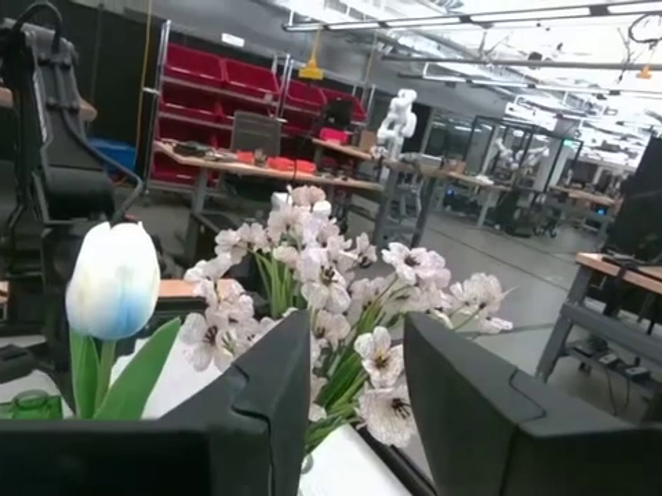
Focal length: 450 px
Right or left: which direction should I push the flower at (116, 273) to widen its gap from the photo's centre line?
left
Between the broad leaf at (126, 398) and the image centre, which has the smaller pixel x-coordinate, the centre or the object?
the object
Of the two sideways gaps around the broad leaf, is the gap to the left border the larger one?
no
After rotating the image 180 degrees, would the broad leaf be shown higher than the flower at (116, 273)?
yes
